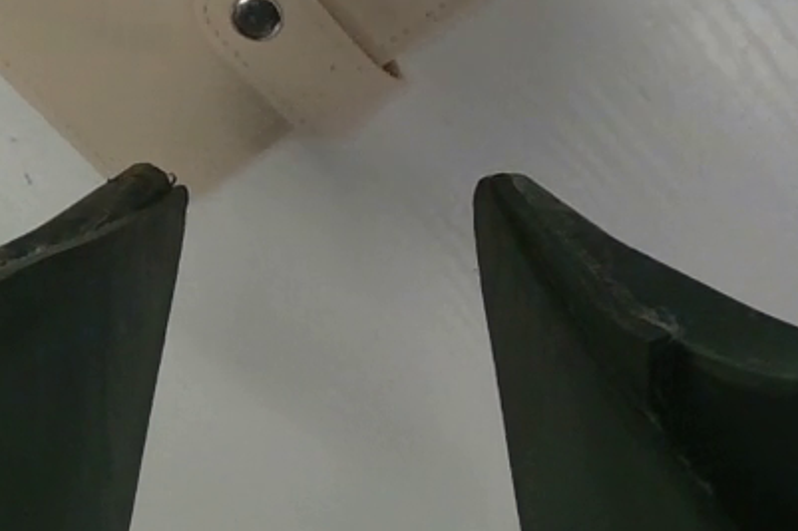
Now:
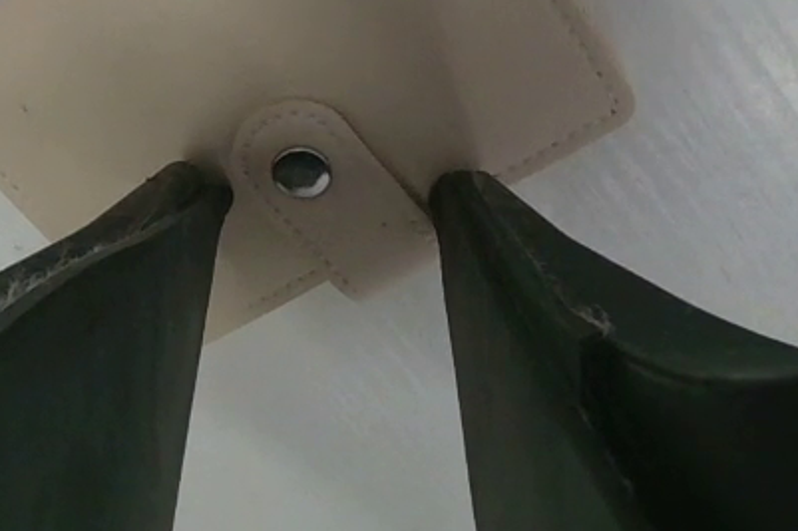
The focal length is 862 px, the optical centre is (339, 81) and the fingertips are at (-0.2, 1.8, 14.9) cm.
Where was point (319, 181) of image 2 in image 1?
[273, 25]
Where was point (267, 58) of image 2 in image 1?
out of view
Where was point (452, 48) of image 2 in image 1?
out of view
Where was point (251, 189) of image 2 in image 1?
[213, 38]
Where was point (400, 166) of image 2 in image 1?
[343, 7]
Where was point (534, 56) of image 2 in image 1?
out of view
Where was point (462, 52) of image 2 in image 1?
out of view
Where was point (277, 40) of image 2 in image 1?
out of view
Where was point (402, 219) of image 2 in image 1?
[351, 64]
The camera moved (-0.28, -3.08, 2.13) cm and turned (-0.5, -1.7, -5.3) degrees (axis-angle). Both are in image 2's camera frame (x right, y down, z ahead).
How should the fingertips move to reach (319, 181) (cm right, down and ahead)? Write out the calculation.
In image 1: (273, 25)
Lens distortion: small
Without the rotation = (273, 25) rotated by (0.5, 1.7, 5.3) degrees = (304, 13)
Shift in y = 13 - 181 = -168 px
Pixels from centre = 13 - 81 = -68 px
Depth = (focal length · move down - pixels from centre · move ahead) / shift = (862 · (-3.08) - (-68) · 2.13) / (-168) = (-2654.96 - (-144.84)) / (-168) = -2510.12 / (-168) = 14.9 cm
Right of the camera = (x - centre x) · depth / focal length = (319 - 339) · 14.9 / 862 = -0.3 cm
Down from the camera = (y - centre y) · depth / focal length = (181 - 81) · 14.9 / 862 = 1.7 cm
Offset = (right, down, depth) - fingertips = (-0.3, 1.7, 14.9) - (-0.2, 1.8, 14.9) = (-0.1, -0.1, 0.0) cm
Would the fingertips close on that exact spot? yes
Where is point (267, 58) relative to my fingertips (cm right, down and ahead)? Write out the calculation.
In image 1: out of view, so can't triangulate
Depth ≈ 14.2 cm
Right of the camera = (x - centre x) · depth / focal length = (267 - 339) · 14.2 / 862 = -1.2 cm
Down from the camera = (y - centre y) · depth / focal length = (58 - 81) · 14.2 / 862 = -0.4 cm
Offset = (right, down, depth) - fingertips = (-1.2, -0.4, 14.2) - (-0.2, 1.8, 14.9) = (-1.0, -2.2, -0.7) cm
Would the fingertips close on that exact spot? no
